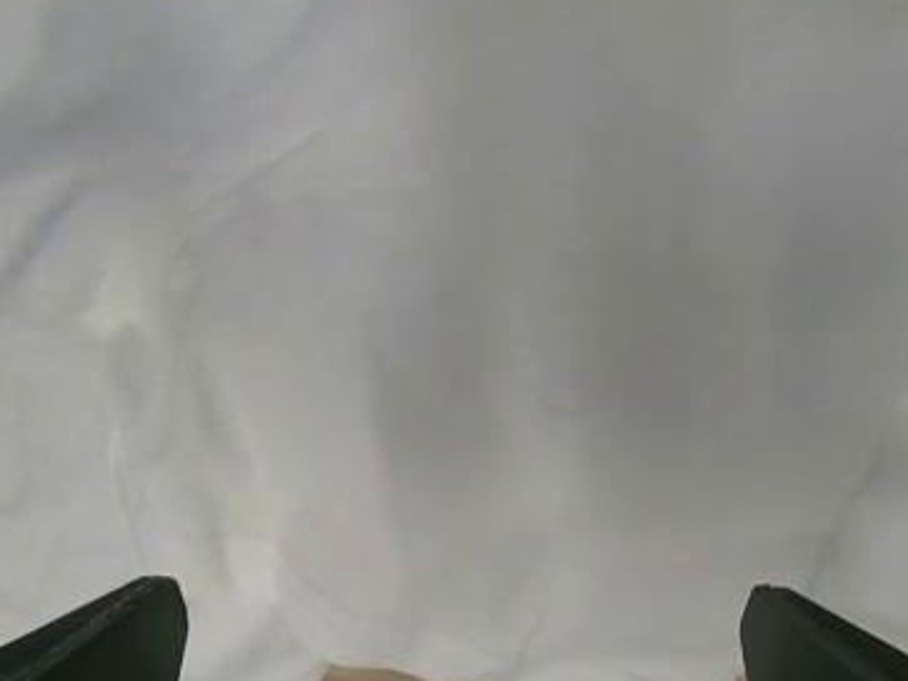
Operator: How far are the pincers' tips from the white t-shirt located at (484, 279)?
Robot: 0.096 m.
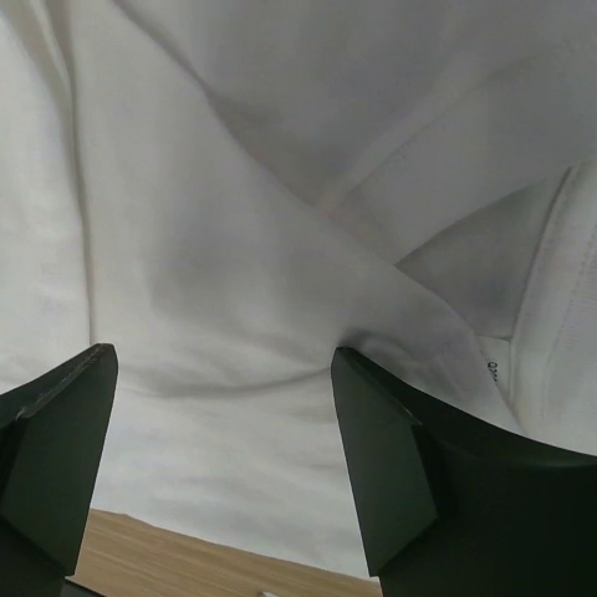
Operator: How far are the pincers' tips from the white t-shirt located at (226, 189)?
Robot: 0.050 m.
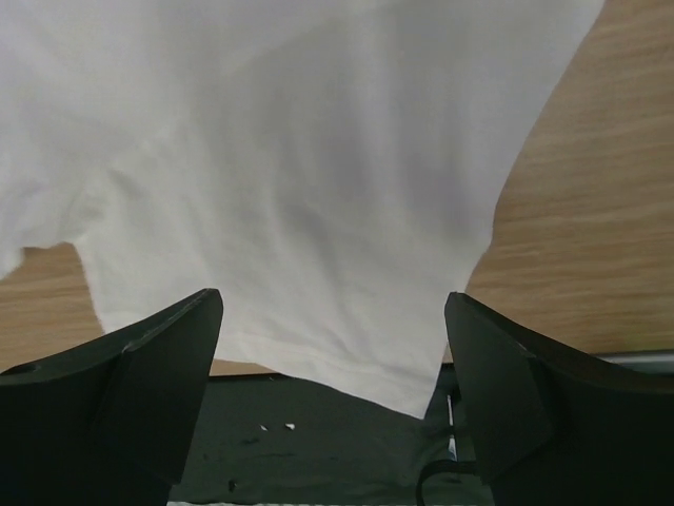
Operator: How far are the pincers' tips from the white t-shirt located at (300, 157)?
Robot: 0.061 m.
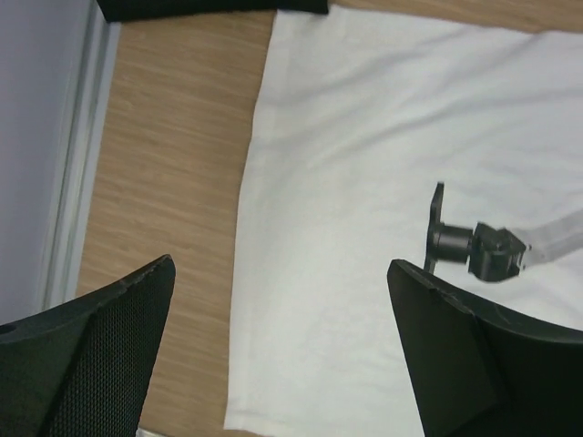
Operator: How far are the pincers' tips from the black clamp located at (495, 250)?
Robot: 0.299 m.
